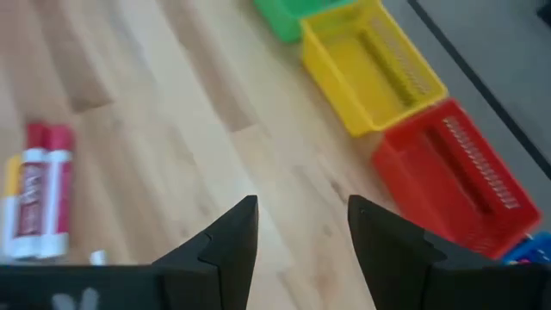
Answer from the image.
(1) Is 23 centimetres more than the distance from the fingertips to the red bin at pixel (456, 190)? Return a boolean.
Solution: false
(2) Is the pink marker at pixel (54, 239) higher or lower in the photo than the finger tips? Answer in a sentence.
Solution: The pink marker at pixel (54, 239) is lower in the photo.
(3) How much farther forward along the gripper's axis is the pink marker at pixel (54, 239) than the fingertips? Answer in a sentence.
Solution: In the pointing direction, the distance still to close between the jaws and the pink marker at pixel (54, 239) is 9.4 centimetres.
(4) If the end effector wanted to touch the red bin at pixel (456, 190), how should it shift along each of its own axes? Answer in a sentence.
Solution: In the end effector's own frame, reaching the red bin at pixel (456, 190) takes a move of 20.8 centimetres to the right, 10.1 centimetres down and 20.5 centimetres forward.
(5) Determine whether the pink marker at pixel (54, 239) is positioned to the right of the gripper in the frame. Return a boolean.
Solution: false
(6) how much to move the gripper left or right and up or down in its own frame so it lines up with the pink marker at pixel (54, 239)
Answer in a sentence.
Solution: The sideways and vertical offset from the gripper's axis to the pink marker at pixel (54, 239) is 19.5 centimetres to the left and 9.0 centimetres down.
